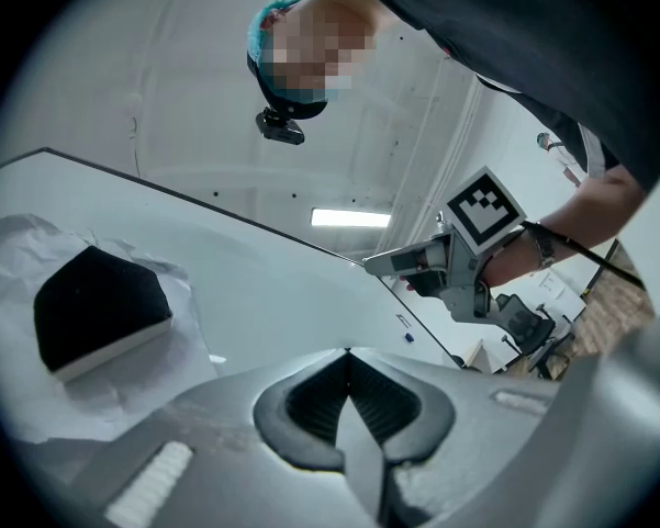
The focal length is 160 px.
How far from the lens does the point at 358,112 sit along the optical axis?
195.3 cm

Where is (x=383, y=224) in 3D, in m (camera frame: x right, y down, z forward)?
(0.775, -0.576, 2.286)

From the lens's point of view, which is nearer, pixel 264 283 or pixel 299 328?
pixel 299 328

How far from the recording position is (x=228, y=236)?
0.993 feet

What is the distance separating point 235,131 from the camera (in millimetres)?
1546

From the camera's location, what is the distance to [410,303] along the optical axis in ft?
10.803

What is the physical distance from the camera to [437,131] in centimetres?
213.2

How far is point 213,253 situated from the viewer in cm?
23.9

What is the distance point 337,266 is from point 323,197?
90.59 inches

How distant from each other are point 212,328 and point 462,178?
11.488 ft

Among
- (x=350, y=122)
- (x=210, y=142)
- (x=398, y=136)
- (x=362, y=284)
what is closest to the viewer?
(x=362, y=284)

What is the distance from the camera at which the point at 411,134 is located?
2.454 metres

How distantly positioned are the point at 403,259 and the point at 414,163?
3020 millimetres

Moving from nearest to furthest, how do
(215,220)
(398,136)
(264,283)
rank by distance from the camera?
(264,283) < (215,220) < (398,136)

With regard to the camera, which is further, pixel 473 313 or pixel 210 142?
pixel 210 142

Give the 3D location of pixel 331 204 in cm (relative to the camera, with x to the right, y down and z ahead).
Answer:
(1.2, -99.8, 269.5)

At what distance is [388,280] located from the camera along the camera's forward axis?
341.7 centimetres

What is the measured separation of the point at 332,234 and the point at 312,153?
54.78 inches

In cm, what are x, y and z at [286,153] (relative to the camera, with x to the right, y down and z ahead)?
(-60.9, -148.9, 196.7)

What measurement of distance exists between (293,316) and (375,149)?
10.117ft

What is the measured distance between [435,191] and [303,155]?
2187 mm

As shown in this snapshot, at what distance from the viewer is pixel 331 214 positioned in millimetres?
1839

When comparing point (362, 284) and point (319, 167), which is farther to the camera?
point (319, 167)
